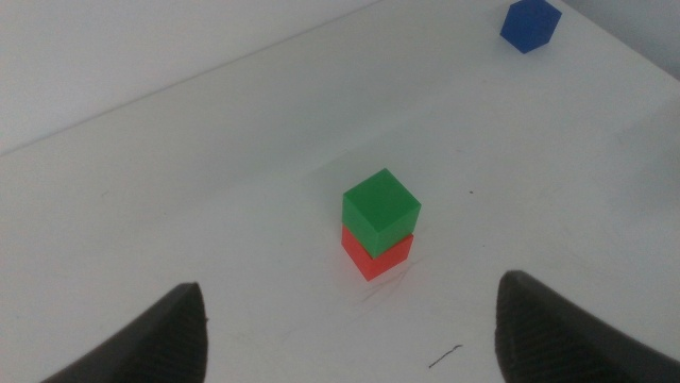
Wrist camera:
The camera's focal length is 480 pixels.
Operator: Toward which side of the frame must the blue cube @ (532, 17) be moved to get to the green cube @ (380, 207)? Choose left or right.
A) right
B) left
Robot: B)
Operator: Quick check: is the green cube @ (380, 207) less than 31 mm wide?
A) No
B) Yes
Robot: A)
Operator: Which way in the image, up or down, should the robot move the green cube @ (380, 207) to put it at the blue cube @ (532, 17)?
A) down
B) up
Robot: B)
